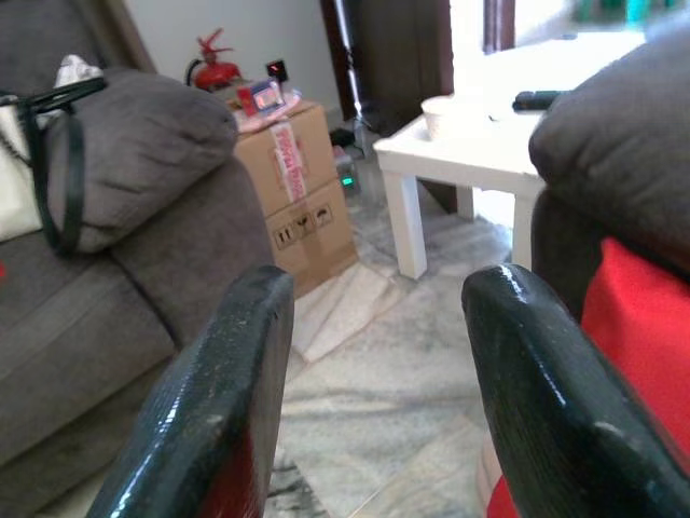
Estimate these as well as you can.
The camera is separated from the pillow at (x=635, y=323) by 29.5 cm.
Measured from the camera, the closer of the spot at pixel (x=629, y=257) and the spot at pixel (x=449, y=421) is the spot at pixel (x=629, y=257).
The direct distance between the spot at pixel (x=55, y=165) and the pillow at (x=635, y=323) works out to 67.9 cm.
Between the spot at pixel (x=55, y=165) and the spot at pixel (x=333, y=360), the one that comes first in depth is the spot at pixel (x=55, y=165).
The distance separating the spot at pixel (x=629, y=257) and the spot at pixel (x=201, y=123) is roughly 51.2 cm.
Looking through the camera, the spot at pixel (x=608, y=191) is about 33.4 cm away.
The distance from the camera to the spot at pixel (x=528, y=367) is 6.8 cm.
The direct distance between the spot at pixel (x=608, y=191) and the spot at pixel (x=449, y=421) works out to 53.7 cm.
